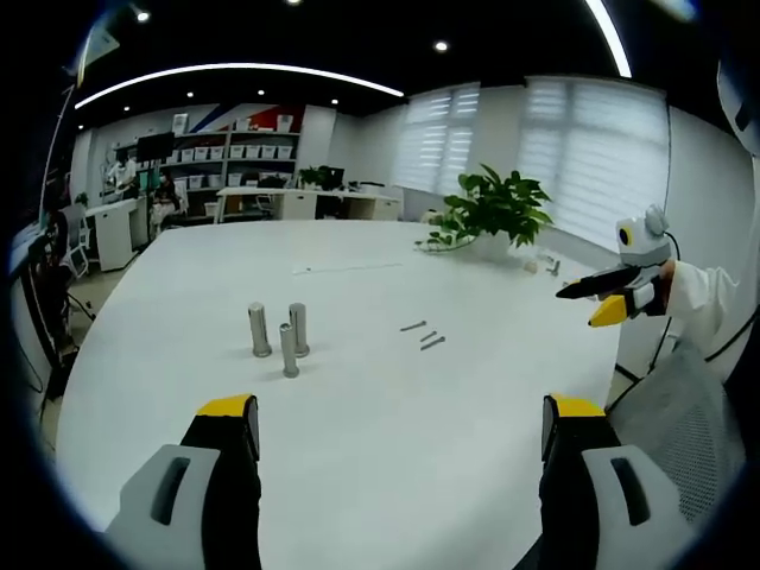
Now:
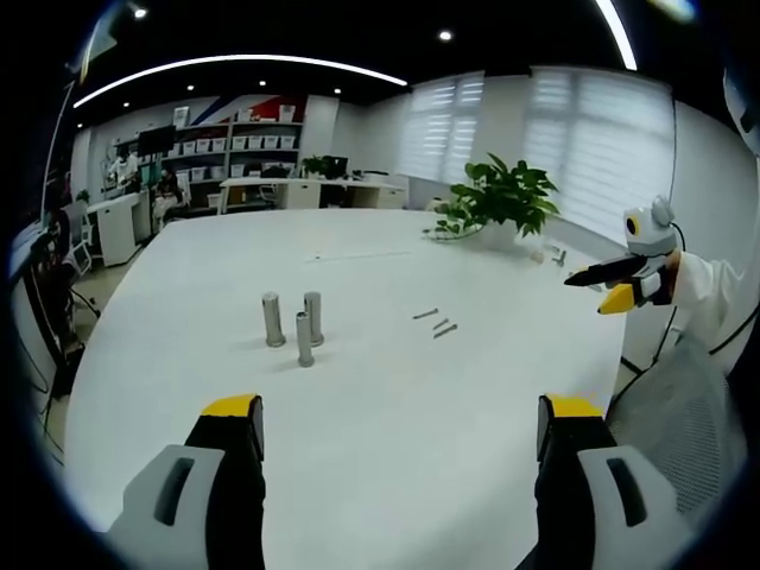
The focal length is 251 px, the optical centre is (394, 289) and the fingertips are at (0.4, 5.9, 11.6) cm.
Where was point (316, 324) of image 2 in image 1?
[301, 335]
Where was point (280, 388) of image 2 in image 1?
[271, 396]
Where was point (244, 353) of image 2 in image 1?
[232, 362]
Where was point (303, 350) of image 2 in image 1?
[288, 361]
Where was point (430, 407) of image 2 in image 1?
[417, 419]
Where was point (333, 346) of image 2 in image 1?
[320, 356]
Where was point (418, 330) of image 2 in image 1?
[407, 342]
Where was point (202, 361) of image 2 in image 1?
[192, 368]
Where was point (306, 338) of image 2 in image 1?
[290, 349]
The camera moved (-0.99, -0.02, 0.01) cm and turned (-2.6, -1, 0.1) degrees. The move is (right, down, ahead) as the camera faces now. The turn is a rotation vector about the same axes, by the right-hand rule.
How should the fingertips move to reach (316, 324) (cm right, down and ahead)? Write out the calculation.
Match in image 1: (301, 335)
Lens distortion: small
Without the rotation = (301, 335) rotated by (2.6, 1, -0.1) degrees = (307, 323)
Disparity in x = 307 - 316 = -9 px, too small to triangulate
Depth by eye ~ 28.0 cm
Right of the camera ~ -9.1 cm
Down from the camera ~ 4.1 cm
Offset = (right, down, depth) - fingertips = (-9.1, 4.1, 28.0) - (0.4, 5.9, 11.6) = (-9.5, -1.8, 16.4) cm
Between the fingers? no
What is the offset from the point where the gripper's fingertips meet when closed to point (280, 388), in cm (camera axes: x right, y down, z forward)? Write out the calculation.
Match in image 1: (271, 396)
Lens distortion: too large to triangulate
Depth by eye ~ 22.0 cm
Right of the camera ~ -11.5 cm
Down from the camera ~ 10.0 cm
Offset = (right, down, depth) - fingertips = (-11.5, 10.0, 22.0) - (0.4, 5.9, 11.6) = (-11.9, 4.1, 10.4) cm
Between the fingers? no
